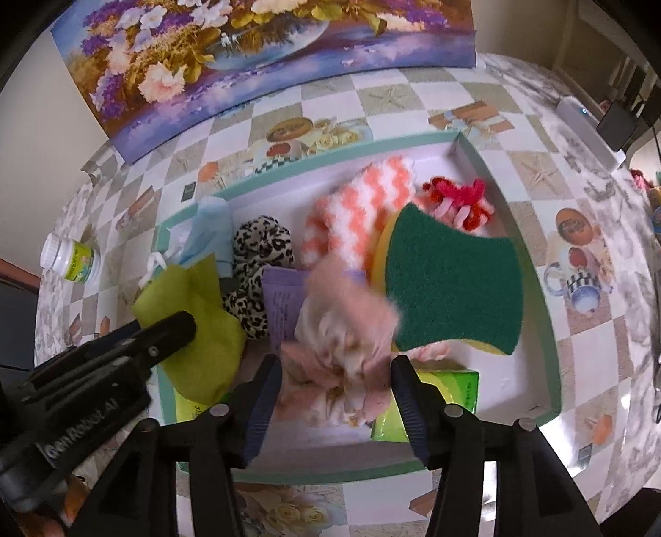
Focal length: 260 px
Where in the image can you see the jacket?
Jacket not found.
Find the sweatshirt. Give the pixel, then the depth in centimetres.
No sweatshirt in this image.
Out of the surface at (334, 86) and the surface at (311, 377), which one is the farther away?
The surface at (334, 86).
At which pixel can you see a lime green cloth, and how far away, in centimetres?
(198, 315), 14.0 cm
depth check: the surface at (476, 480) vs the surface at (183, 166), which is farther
The surface at (183, 166).
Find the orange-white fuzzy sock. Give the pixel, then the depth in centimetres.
(359, 210), 14.2 cm
